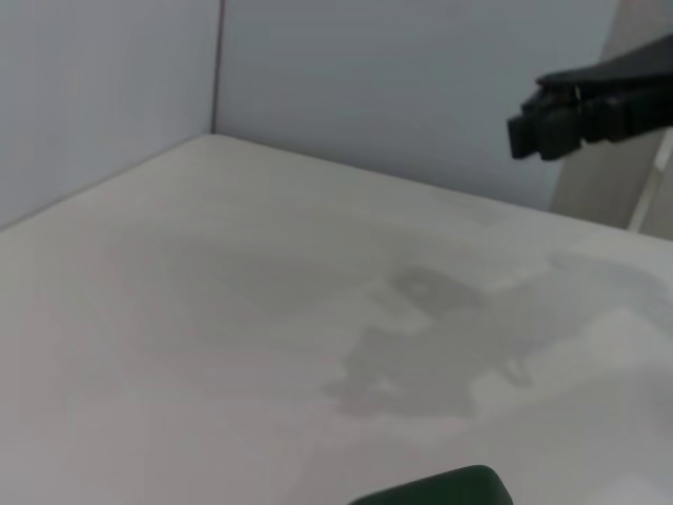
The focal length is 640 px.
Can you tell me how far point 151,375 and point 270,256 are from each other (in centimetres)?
15.5

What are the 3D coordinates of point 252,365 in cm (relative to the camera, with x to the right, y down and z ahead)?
(-4.2, 6.0, 34.9)

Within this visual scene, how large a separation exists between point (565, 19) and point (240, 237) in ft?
1.245

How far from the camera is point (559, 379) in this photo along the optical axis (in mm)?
381

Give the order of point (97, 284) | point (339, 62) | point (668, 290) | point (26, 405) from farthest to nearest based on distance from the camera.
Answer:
point (339, 62), point (668, 290), point (97, 284), point (26, 405)

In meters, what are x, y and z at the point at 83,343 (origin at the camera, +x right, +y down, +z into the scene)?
(-0.132, 0.048, 0.347)

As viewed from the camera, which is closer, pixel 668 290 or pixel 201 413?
pixel 201 413

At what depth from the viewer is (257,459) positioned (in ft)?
0.953

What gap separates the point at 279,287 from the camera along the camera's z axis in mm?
426

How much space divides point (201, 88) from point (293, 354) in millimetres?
408

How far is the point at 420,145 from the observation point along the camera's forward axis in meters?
0.683

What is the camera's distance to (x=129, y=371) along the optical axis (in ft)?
1.089

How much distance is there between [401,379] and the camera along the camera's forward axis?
357 mm

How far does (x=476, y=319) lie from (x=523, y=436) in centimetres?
10.9

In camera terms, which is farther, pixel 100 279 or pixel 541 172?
pixel 541 172

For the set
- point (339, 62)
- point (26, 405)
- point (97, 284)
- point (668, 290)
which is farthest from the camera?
point (339, 62)

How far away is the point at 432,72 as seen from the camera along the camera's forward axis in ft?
2.138

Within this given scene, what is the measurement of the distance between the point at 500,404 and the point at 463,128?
15.18 inches

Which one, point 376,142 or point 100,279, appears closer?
point 100,279

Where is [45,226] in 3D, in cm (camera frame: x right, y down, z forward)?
(-20.1, -2.0, 45.7)

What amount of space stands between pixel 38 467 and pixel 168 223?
9.72 inches

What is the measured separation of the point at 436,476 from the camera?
28.8cm

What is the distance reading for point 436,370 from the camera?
0.369 meters
